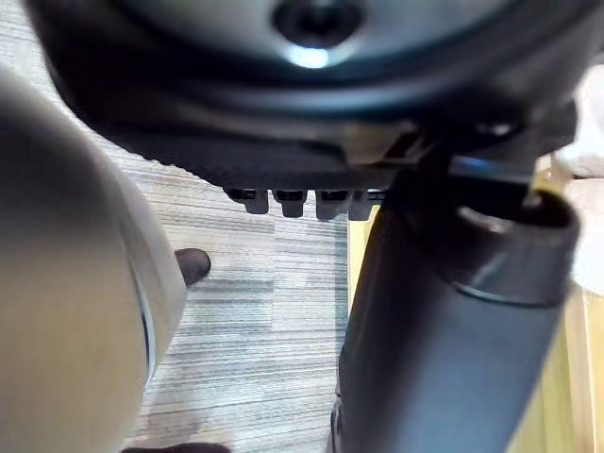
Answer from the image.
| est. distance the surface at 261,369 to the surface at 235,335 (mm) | 83 |
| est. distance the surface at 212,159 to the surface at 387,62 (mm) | 39 |
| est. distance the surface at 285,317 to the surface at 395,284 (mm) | 534 |
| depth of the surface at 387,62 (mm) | 40 |
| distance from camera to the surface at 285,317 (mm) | 557 |
